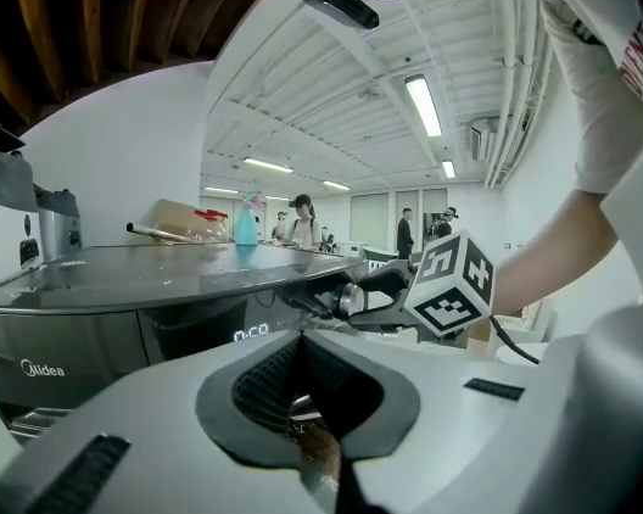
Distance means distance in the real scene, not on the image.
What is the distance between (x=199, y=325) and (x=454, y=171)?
4.78 metres

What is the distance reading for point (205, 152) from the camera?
3.09m

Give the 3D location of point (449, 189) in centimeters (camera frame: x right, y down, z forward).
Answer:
(327.9, -162.2, 401.3)

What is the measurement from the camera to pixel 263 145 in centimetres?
309.9

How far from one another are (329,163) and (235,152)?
85.88 inches

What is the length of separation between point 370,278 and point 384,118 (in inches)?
116.00

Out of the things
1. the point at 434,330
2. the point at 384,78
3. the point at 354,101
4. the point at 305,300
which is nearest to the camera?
the point at 434,330

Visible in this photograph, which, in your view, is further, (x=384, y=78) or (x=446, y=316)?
(x=384, y=78)

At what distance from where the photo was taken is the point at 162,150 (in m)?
1.00

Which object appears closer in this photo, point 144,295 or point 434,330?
point 144,295

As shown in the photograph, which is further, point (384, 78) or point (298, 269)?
point (384, 78)

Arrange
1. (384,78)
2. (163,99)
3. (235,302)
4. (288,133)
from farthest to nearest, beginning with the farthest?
(288,133)
(384,78)
(163,99)
(235,302)

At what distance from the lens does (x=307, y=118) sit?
230.3 cm

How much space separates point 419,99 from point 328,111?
4.248ft

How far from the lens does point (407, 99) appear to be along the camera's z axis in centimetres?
165.4

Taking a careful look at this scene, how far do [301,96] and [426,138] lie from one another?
2.06m

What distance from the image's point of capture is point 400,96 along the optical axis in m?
1.53

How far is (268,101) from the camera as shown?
184.0 cm

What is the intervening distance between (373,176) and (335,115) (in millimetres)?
2403

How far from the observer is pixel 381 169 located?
4.33 meters

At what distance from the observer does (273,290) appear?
189 mm

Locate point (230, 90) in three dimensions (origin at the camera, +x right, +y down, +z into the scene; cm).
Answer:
(-104.2, -198.0, 151.2)

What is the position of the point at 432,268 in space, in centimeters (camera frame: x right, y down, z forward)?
(11.4, 1.3, 17.7)
